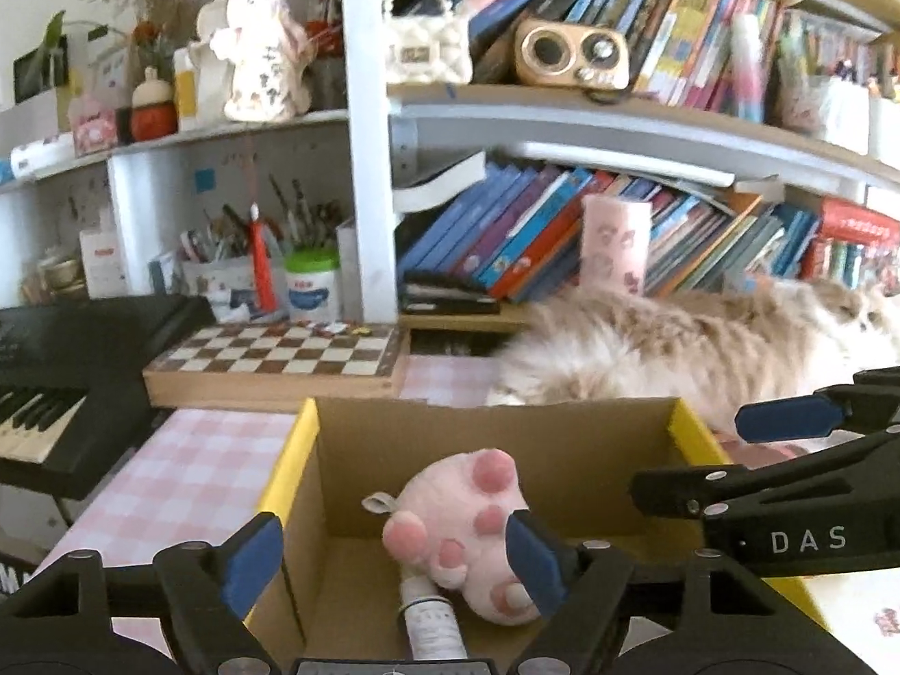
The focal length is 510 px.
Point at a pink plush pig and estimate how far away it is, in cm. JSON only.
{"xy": [466, 530], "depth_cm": 26.0}
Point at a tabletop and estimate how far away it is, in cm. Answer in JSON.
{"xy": [174, 479], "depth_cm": 41.5}
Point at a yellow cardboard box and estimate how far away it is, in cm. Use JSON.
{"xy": [290, 464], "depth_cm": 25.4}
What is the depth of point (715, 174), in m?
0.528
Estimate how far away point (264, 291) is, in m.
0.619
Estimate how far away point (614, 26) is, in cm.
47.3
